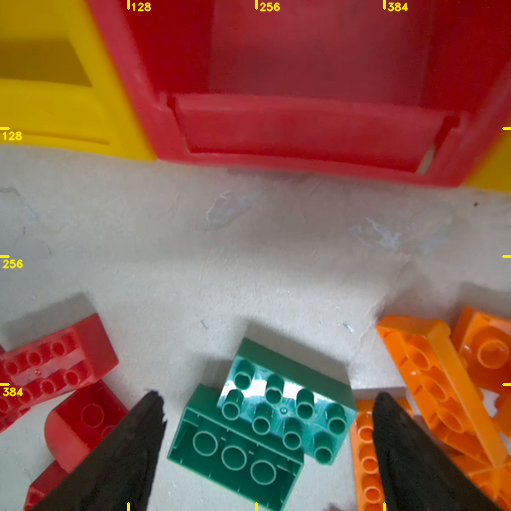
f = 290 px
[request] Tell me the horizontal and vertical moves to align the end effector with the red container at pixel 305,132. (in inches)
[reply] right: 0.6; up: 3.0
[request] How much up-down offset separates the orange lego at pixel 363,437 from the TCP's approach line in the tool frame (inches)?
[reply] down: 2.3
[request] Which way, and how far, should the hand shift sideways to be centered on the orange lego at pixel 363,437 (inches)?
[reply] right: 2.0
